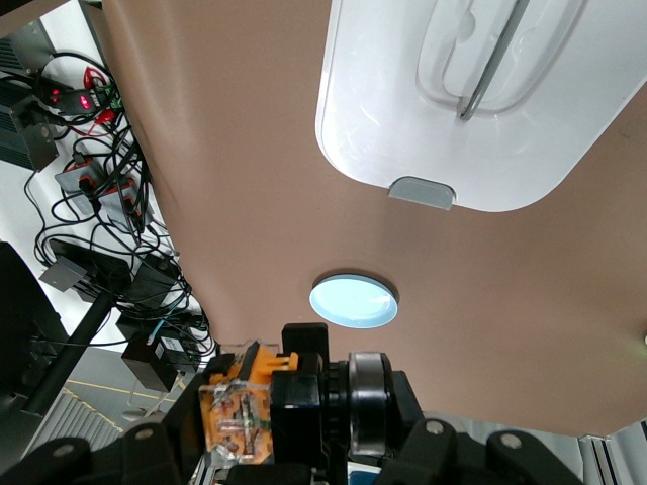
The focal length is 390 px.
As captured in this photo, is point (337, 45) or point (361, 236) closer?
point (337, 45)

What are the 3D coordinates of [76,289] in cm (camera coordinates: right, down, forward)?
(-62.8, 11.5, 97.6)

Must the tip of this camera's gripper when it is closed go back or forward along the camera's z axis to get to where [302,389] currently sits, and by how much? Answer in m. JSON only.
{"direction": "back", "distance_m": 0.037}

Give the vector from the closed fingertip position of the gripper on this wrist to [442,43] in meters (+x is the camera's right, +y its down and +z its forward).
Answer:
(0.098, -0.209, 0.127)

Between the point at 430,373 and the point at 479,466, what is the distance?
3.263ft

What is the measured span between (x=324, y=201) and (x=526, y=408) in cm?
90.6

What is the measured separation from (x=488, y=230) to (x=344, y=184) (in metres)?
0.242

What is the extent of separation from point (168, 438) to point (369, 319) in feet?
2.511

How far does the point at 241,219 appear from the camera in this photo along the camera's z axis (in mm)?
702

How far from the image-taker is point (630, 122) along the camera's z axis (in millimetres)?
456

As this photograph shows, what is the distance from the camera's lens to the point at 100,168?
2.216 ft

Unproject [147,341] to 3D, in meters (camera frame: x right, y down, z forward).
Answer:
(-0.504, 0.274, 1.097)

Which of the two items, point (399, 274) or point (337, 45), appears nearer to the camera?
point (337, 45)

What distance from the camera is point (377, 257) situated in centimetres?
71.8

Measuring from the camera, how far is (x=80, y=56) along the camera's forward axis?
534 mm

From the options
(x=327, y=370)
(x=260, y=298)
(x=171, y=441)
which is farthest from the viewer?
(x=260, y=298)

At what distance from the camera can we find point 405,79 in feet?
1.031

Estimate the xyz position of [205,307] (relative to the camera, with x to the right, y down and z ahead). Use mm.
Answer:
(-296, 157, 963)

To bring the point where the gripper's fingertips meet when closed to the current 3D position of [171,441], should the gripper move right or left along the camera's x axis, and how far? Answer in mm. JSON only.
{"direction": "left", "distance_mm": 35}

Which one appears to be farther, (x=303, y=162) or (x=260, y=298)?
(x=260, y=298)

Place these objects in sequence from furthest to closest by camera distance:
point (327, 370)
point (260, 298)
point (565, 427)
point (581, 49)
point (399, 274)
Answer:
1. point (565, 427)
2. point (260, 298)
3. point (399, 274)
4. point (581, 49)
5. point (327, 370)

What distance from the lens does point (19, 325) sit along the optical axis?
0.773m

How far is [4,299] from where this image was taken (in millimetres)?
722

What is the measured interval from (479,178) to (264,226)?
0.425 m

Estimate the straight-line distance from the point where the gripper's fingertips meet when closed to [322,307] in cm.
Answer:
69.4

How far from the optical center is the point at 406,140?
13.92 inches

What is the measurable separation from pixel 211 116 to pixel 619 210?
59.3 centimetres
